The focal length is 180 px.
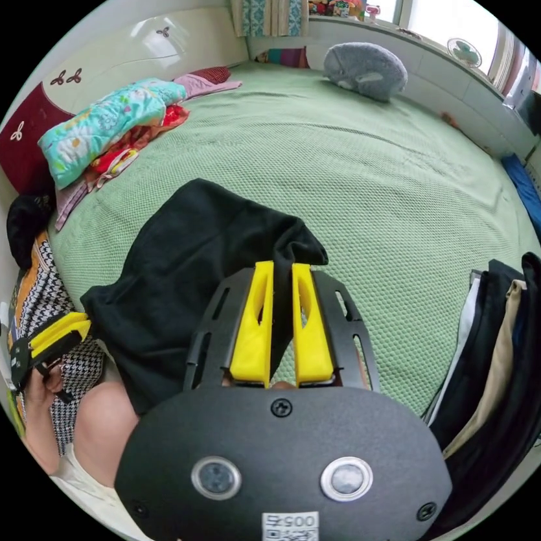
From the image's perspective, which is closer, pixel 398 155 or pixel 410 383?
pixel 410 383

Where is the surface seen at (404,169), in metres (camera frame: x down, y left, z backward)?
(-0.226, -0.291, -0.292)

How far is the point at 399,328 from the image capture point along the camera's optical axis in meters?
0.187

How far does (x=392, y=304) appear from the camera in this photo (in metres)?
0.201

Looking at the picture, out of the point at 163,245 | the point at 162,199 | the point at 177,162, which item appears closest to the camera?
the point at 163,245

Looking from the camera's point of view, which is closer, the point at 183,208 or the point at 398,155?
the point at 183,208

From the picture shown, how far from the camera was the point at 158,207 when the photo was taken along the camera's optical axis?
28.9cm

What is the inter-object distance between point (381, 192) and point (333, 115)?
35.2 centimetres

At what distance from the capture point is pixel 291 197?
0.275m

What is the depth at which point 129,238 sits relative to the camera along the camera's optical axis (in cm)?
27.9

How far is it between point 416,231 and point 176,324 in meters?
0.390

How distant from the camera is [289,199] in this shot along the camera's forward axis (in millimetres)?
274

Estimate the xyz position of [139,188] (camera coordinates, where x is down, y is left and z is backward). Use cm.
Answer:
(-17.8, 29.5, -32.2)

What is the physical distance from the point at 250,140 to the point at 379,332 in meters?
0.442

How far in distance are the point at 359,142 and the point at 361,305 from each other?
385 mm

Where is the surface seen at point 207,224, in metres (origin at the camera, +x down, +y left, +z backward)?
(-0.068, 0.095, -0.257)

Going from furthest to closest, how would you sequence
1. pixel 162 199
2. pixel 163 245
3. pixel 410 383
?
pixel 162 199, pixel 163 245, pixel 410 383

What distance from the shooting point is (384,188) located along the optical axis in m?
0.269

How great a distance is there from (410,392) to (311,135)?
51.6 centimetres

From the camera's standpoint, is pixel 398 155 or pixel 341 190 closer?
pixel 341 190

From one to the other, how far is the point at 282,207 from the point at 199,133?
381mm

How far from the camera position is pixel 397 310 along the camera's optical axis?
197mm

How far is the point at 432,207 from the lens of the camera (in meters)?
0.250
